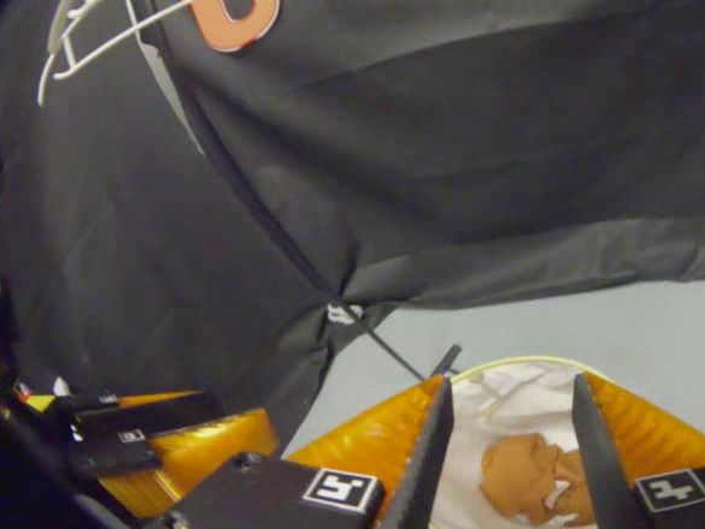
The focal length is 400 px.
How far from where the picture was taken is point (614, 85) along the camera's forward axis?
575 mm

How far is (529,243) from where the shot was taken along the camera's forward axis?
1.123 meters

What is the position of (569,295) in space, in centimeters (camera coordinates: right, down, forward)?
(71.0, 12.9, 112.8)

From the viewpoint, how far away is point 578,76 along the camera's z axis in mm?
594

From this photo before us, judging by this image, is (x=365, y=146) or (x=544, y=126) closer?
(x=544, y=126)

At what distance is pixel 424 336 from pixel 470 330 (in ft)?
0.564

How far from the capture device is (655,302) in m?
0.907

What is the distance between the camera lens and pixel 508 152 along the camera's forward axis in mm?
815

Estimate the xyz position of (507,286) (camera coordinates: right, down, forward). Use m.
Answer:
(0.512, 0.090, 1.211)

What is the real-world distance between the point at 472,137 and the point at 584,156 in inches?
10.96

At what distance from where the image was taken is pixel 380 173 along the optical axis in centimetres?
98.6

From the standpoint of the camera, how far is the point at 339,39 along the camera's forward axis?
709 millimetres

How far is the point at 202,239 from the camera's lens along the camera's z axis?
0.929 meters

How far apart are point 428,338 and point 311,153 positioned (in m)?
0.811

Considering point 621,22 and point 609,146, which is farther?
point 609,146

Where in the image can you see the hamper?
(511, 390)

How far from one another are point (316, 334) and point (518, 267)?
2.306 feet

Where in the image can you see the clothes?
[533,480]

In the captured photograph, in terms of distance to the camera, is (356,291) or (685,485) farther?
(356,291)
